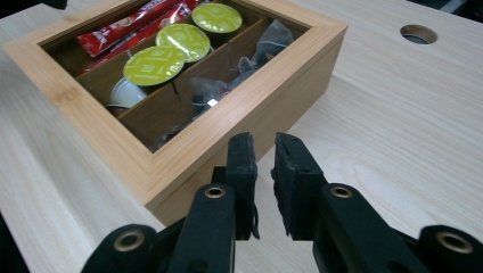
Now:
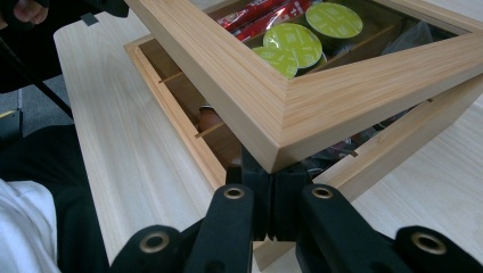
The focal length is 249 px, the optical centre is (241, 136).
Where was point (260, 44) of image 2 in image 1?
[152, 44]
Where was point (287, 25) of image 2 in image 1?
[177, 25]
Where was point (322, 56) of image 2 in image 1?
[210, 49]
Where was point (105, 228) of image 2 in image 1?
[22, 242]
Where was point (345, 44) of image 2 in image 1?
[227, 37]
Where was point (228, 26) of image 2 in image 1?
[122, 31]
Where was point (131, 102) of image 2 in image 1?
[37, 116]
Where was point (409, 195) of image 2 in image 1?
hidden
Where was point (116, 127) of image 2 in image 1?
[23, 143]
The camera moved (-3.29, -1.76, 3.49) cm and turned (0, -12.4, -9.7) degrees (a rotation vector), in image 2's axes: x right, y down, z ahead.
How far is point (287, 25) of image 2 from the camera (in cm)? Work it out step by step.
In image 1: (177, 25)
Lens distortion: small
Without the rotation = (177, 25) rotated by (0, 12.4, 9.7) degrees = (251, 23)
Shift in x = 251 - 287 = -36 px
Pixels from centre = 251 - 241 = 10 px
Depth = (focal length × move right - pixels from centre × move ahead) / shift = (249 × (-3.29) - 10 × 3.49) / (-36) = (-819.21 - 34.9) / (-36) = -854.11 / (-36) = 23.7 cm
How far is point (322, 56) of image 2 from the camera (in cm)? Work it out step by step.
In image 1: (210, 49)
Lens distortion: small
Without the rotation = (210, 49) rotated by (0, 12.4, 9.7) degrees = (279, 49)
Shift in x = 279 - 322 = -43 px
Pixels from centre = 279 - 241 = 38 px
Depth = (focal length × move right - pixels from centre × move ahead) / shift = (249 × (-3.29) - 38 × 3.49) / (-43) = (-819.21 - 132.62) / (-43) = -951.83 / (-43) = 22.1 cm
